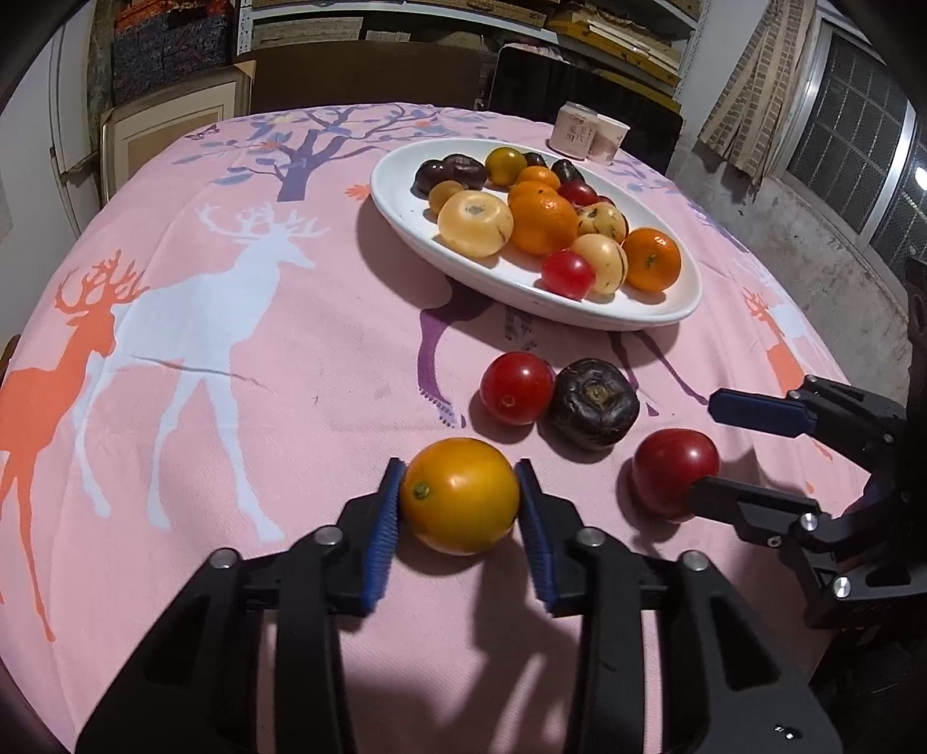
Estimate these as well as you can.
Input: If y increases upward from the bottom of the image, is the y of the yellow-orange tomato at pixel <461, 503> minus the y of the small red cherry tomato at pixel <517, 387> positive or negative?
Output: negative
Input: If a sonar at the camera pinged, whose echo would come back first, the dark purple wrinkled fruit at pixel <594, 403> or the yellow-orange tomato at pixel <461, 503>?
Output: the yellow-orange tomato
